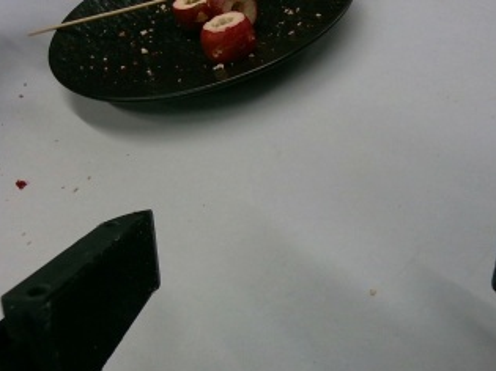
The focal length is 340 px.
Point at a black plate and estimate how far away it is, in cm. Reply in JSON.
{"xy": [126, 58], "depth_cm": 22.2}
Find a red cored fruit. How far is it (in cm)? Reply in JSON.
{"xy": [229, 32], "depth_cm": 18.5}
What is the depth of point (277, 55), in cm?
18.0
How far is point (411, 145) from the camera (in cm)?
15.7
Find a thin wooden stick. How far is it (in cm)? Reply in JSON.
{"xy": [84, 19], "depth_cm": 24.8}
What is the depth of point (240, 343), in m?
0.12
